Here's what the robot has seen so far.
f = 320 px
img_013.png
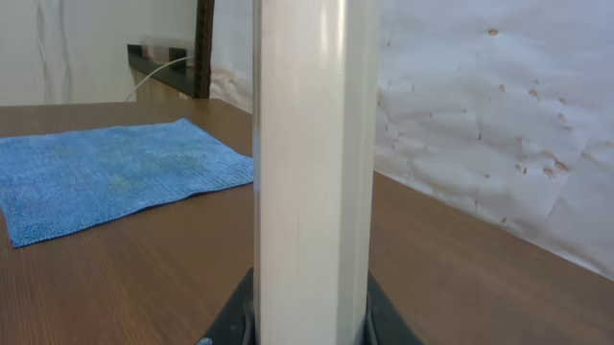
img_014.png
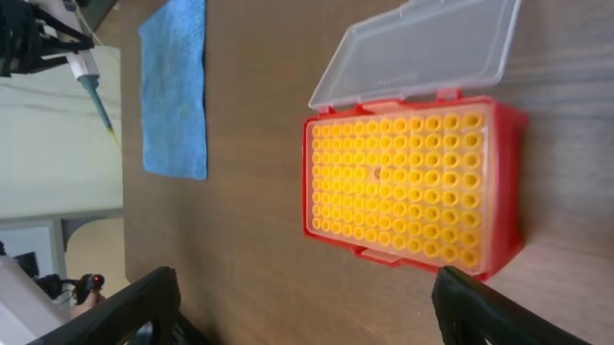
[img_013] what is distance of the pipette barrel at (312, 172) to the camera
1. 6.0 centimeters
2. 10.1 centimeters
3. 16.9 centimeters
1.
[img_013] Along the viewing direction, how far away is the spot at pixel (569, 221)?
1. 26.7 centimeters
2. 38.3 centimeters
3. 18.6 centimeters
2.
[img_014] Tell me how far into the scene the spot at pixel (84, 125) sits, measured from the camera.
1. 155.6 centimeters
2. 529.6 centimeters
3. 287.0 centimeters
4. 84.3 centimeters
1.
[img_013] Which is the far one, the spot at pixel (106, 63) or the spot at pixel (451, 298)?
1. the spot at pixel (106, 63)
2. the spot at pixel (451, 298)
1.
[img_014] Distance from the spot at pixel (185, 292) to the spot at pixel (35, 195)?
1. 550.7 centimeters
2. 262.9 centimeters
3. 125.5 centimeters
3.
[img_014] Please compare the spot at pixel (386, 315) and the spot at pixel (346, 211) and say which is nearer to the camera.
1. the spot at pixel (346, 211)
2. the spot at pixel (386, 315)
1.
